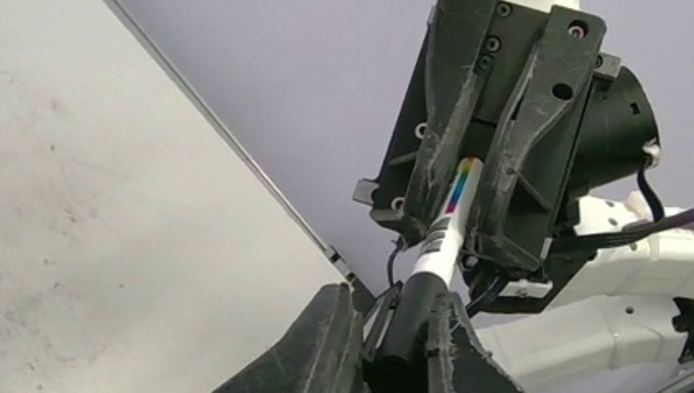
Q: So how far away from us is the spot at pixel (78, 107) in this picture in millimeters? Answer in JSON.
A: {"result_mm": 685}
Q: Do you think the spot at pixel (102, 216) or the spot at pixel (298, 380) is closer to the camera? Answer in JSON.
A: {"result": "spot at pixel (298, 380)"}
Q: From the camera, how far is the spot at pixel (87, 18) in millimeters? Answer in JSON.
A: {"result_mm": 787}
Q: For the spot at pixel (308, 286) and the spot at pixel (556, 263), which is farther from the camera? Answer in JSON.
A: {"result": "spot at pixel (308, 286)"}
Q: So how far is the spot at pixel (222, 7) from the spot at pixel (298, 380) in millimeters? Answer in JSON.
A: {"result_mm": 831}
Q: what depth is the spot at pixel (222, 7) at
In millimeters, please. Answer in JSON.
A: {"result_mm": 874}
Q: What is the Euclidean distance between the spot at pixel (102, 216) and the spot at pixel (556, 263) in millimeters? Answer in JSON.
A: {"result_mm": 396}
